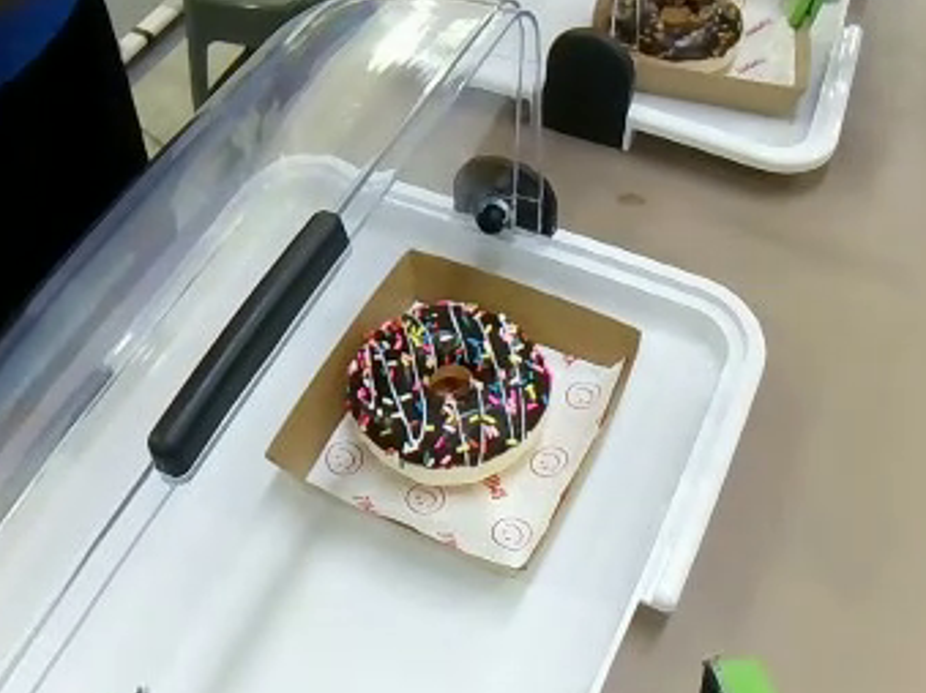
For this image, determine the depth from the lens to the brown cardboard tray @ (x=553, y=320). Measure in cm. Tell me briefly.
48.7 cm or so.

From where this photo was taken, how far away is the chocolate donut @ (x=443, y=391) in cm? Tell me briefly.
Maybe 44.6 cm.

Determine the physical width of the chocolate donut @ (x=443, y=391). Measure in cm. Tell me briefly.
Probably around 9.0 cm.

